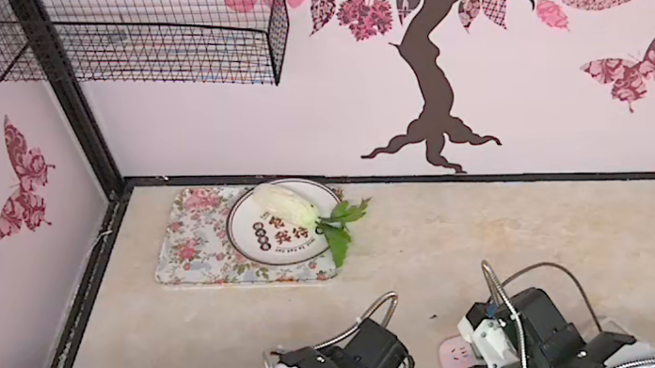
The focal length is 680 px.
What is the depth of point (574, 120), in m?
1.21
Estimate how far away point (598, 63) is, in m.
1.12
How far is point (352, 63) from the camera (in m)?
1.10
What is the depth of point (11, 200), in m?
0.97
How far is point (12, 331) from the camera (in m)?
0.91
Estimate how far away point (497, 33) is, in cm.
107.0
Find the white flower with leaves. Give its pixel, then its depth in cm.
(293, 201), 112.6 cm
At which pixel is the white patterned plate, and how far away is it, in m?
(276, 222), 1.158 m
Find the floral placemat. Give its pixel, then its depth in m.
(196, 248), 1.133 m
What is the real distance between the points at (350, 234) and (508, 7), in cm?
43.9
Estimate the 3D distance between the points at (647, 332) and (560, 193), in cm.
30.8
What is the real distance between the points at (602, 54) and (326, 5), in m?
0.45
